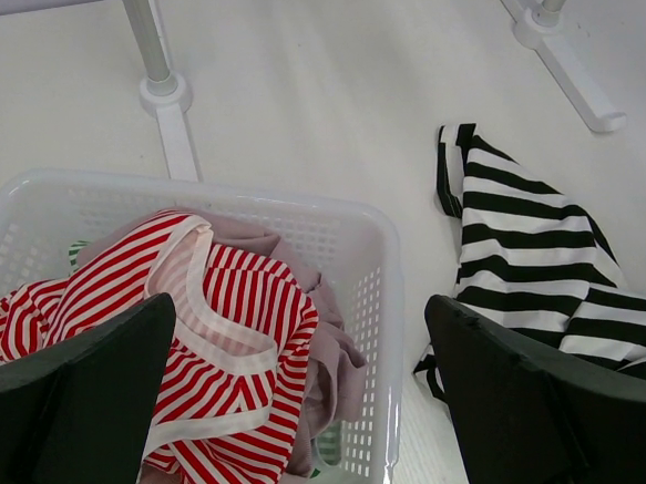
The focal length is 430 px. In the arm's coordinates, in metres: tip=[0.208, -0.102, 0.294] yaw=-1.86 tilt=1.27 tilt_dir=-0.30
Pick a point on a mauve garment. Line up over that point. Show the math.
Mauve garment: at (336, 379)
Going straight down, the gripper lands at: (298, 374)
Offset right in the image ≈ 0.028 m
Offset up in the image ≈ -0.002 m
Image right, in the arm's axes = (cos(yaw), sin(yaw)) = (cos(-1.86), sin(-1.86)) = (-0.285, -0.958)
Image up, in the arm's axes = (-sin(yaw), cos(yaw)) = (0.958, -0.285)
Move = offset right · image right + offset up · image up = 0.028 · (-0.285, -0.958) + (-0.002) · (0.958, -0.285) = (-0.010, -0.026) m
New position = tip + move = (0.208, -0.102) + (-0.010, -0.026) = (0.198, -0.128) m
Length of the move = √((-0.010)² + (-0.026)²) = 0.028 m
Already lined up (within 0.02 m)? 0.028 ≥ 0.02, so no
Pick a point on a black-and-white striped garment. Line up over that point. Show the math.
Black-and-white striped garment: at (537, 268)
Going straight down, the gripper lands at: (298, 374)
Offset right in the image ≈ 0.244 m
Offset up in the image ≈ 0.117 m
Image right, in the arm's axes = (cos(yaw), sin(yaw)) = (cos(-1.86), sin(-1.86)) = (-0.285, -0.958)
Image up, in the arm's axes = (-sin(yaw), cos(yaw)) = (0.958, -0.285)
Move = offset right · image right + offset up · image up = 0.244 · (-0.285, -0.958) + 0.117 · (0.958, -0.285) = (0.043, -0.267) m
New position = tip + move = (0.208, -0.102) + (0.043, -0.267) = (0.251, -0.369) m
Length of the move = √(0.043² + (-0.267)²) = 0.270 m
Already lined up (within 0.02 m)? 0.270 ≥ 0.02, so no
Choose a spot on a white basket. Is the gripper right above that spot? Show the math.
White basket: at (48, 208)
Going straight down, the gripper lands at: (298, 374)
Offset right in the image ≈ -0.228 m
Offset up in the image ≈ 0.145 m
Image right, in the arm's axes = (cos(yaw), sin(yaw)) = (cos(-1.86), sin(-1.86)) = (-0.285, -0.958)
Image up, in the arm's axes = (-sin(yaw), cos(yaw)) = (0.958, -0.285)
Move = offset right · image right + offset up · image up = -0.228 · (-0.285, -0.958) + 0.145 · (0.958, -0.285) = (0.204, 0.177) m
New position = tip + move = (0.208, -0.102) + (0.204, 0.177) = (0.412, 0.075) m
Length of the move = √(0.204² + 0.177²) = 0.270 m
Lined up (within 0.02 m)? 0.270 ≥ 0.02, so no
